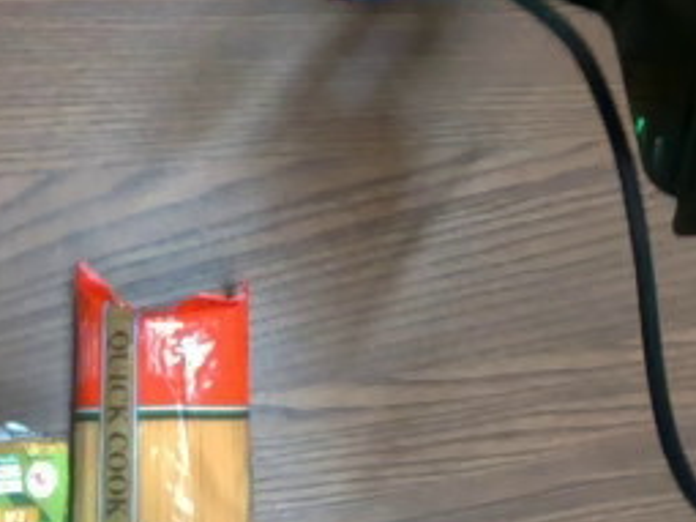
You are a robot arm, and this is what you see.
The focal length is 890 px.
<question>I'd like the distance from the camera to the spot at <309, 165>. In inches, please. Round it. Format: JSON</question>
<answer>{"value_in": 19}</answer>
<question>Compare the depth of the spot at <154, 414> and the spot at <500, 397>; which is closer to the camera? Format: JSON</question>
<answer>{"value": "spot at <154, 414>"}</answer>
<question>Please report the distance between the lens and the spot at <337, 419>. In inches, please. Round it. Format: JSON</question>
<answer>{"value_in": 18}</answer>
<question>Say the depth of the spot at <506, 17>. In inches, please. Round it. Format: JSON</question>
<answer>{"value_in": 21}</answer>
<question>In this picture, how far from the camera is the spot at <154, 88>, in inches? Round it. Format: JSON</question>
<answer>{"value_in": 18}</answer>
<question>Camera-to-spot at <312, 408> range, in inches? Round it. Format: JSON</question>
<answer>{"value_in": 18}</answer>
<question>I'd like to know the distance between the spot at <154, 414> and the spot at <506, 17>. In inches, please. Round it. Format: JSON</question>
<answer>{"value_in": 12}</answer>
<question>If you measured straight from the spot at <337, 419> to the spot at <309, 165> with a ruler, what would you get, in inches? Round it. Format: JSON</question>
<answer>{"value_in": 5}</answer>
